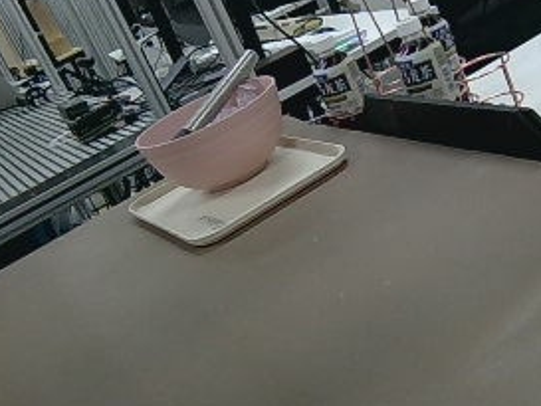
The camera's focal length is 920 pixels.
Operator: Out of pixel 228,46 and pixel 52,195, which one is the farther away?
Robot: Pixel 52,195.
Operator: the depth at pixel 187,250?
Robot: Around 106.0 cm.
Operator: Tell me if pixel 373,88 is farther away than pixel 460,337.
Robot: Yep.
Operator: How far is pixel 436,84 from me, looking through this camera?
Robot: Around 111.3 cm.
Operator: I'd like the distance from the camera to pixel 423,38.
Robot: Around 111.8 cm.
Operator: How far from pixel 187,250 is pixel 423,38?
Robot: Around 38.5 cm.
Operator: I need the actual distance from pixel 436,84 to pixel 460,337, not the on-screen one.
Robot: Around 54.3 cm.
